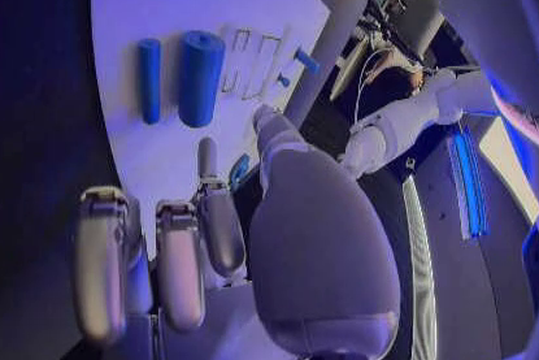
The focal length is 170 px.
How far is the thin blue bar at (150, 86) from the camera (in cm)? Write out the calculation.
Real span ~ 4.8 cm
Opposite edges: (150, 39), (150, 122)
Span in the image = 122 - 39 = 83 px
Distance = focal length * real span / span in the image = 170 * 4.8 / 83 = 9.8 cm
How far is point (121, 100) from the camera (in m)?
0.100
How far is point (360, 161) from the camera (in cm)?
34.5
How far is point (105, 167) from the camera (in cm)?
11.9
